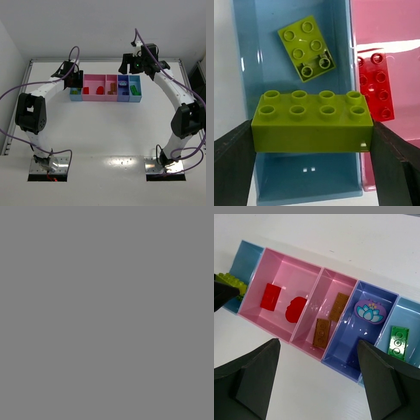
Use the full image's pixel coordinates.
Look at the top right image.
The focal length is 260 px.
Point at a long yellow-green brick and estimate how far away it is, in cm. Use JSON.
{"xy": [311, 121], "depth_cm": 13.4}
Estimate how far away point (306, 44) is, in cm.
21.2
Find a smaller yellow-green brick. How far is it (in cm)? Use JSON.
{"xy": [307, 52], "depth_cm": 21.3}
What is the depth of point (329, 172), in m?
0.207
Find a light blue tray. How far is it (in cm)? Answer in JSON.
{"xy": [243, 33], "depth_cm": 17.7}
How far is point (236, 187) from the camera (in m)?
0.110
